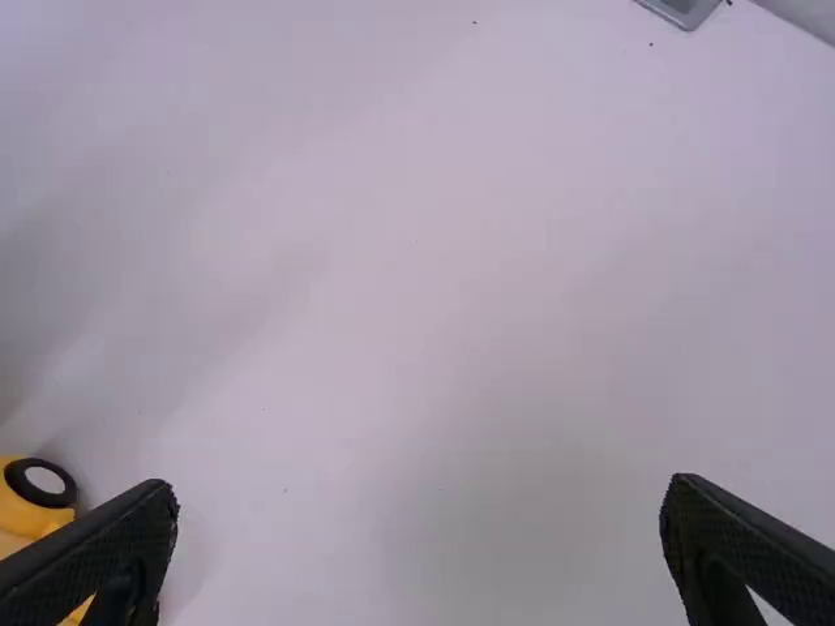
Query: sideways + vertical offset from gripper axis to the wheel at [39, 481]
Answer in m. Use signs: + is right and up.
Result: -0.16, -0.08
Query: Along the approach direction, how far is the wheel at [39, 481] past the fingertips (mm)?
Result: 89
